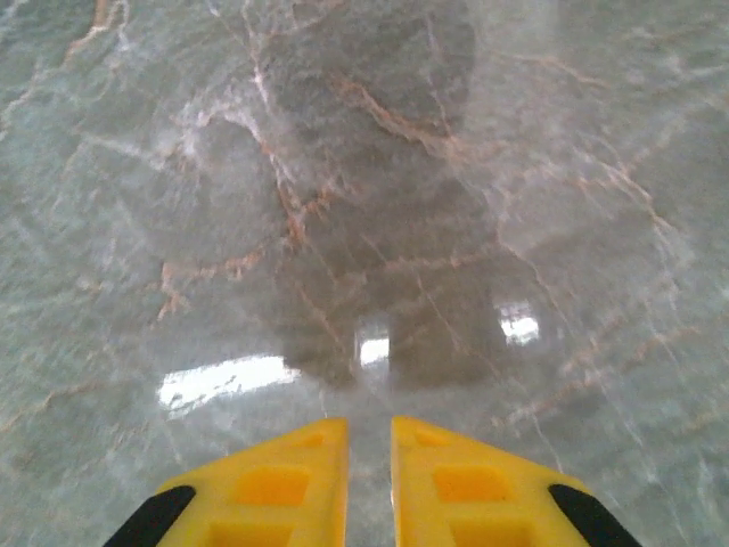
Check whether the distance from the camera to the point at (330, 312) exceeds 0.18m. (Y/N)
=> N
Check whether the distance from the camera to the point at (138, 46) exceeds 0.03m. (Y/N)
=> Y
Check whether the distance from the camera to the point at (185, 29) exceeds 0.037m. (Y/N)
=> Y
Check whether the distance from the camera to the point at (411, 185) exceeds 0.04m. (Y/N)
=> Y
Check whether the distance from the camera to the point at (351, 421) exceeds 0.07m. (Y/N)
=> Y
